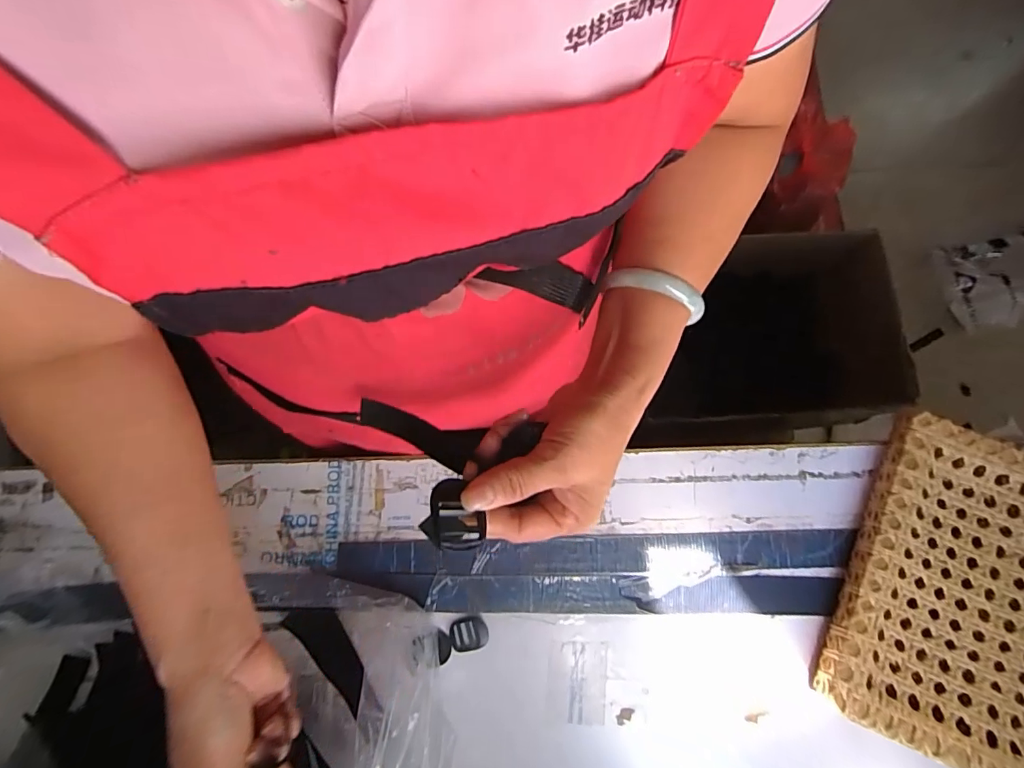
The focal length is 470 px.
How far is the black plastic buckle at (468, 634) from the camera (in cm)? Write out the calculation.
Edges: (448, 634), (488, 634)
True size ≈ 4.2 cm
Size in the image = 488 - 448 = 40 px
Depth = focal length × true size / size in the image = 470 × 4.2 / 40 = 49.4 cm
